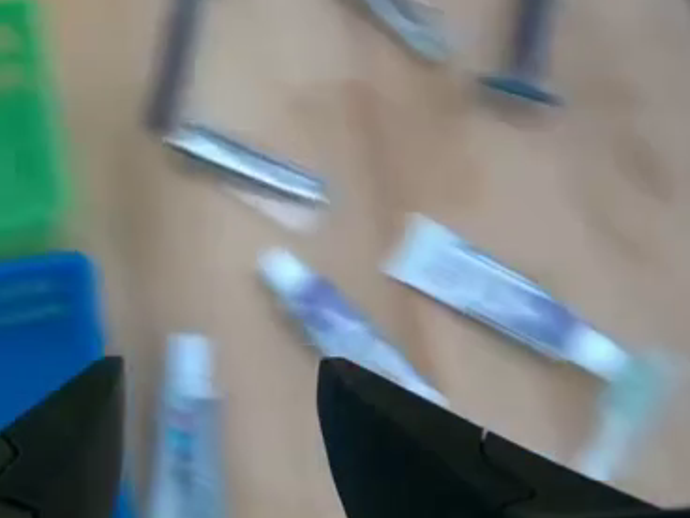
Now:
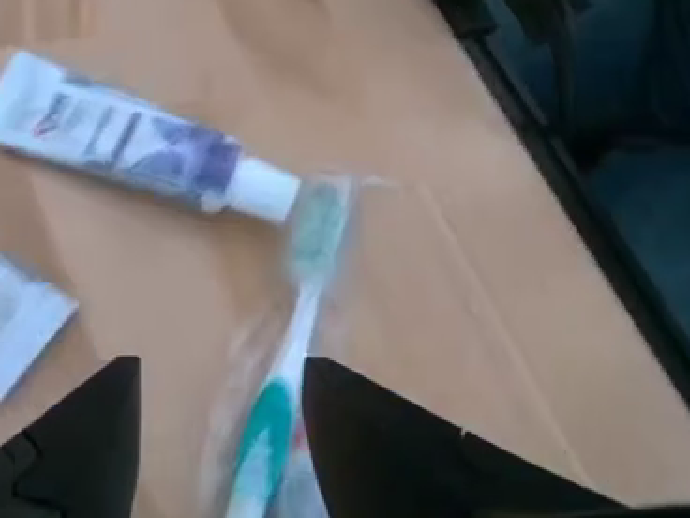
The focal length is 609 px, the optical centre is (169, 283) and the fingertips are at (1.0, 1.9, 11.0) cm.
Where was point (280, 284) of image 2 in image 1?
[593, 419]
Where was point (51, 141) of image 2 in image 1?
[442, 289]
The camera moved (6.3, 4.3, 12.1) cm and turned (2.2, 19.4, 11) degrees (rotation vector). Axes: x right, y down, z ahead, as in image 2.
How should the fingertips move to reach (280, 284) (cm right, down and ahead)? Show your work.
Match in image 1: (593, 419)
Lens distortion: small
Corrected for the turn = (593, 419) rotated by (-2.2, -19.4, -11) degrees = (356, 367)
Shift in y = 367 − 284 = 83 px
Pixels from centre = 367 − 283 = 84 px
Depth = (focal length × move down − pixels from centre × move ahead) ÷ shift = (609 × 4.3 − 84 × 12.1) ÷ 83 = (2618.7 − 1016.4) ÷ 83 = 1602.3 ÷ 83 = 19.3 cm
Right of the camera = (x − centre x) × depth ÷ focal length = (280 − 169) × 19.3 ÷ 609 = 3.5 cm
Down from the camera = (y − centre y) × depth ÷ focal length = (284 − 283) × 19.3 ÷ 609 = 0.0 cm
From the fingertips = (right, down, depth) − fingertips = (3.5, 0.0, 19.3) − (1.0, 1.9, 11.0) = (2.5, -1.9, 8.3) cm
Between the fingers? no
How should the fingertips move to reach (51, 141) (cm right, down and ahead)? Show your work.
Match in image 1: (442, 289)
Lens distortion: small
Corrected for the turn = (442, 289) rotated by (-2.2, -19.4, -11) degrees = (219, 282)
Shift in x = 219 − 51 = 168 px
Pixels from centre = 219 − 169 = 50 px
Depth = (focal length × move right − pixels from centre × move ahead) ÷ shift = (609 × 6.3 − 50 × 12.1) ÷ 168 = (3836.7 − 605) ÷ 168 = 3231.7 ÷ 168 = 19.2 cm
Right of the camera = (x − centre x) × depth ÷ focal length = (51 − 169) × 19.2 ÷ 609 = -3.7 cm
Down from the camera = (y − centre y) × depth ÷ focal length = (141 − 283) × 19.2 ÷ 609 = -4.5 cm
From the fingertips = (right, down, depth) − fingertips = (-3.7, -4.5, 19.2) − (1.0, 1.9, 11.0) = (-4.7, -6.4, 8.2) cm
Between the fingers? no
